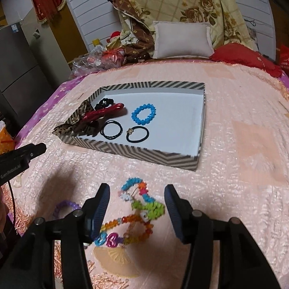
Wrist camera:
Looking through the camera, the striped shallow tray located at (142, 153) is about 20.4 cm away.
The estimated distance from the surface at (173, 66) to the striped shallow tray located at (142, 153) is 48.0 cm.
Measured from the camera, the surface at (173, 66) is 50.6 cm away.
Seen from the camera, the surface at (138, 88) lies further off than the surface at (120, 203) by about 19.0 cm.
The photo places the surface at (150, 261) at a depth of 12.0 cm.
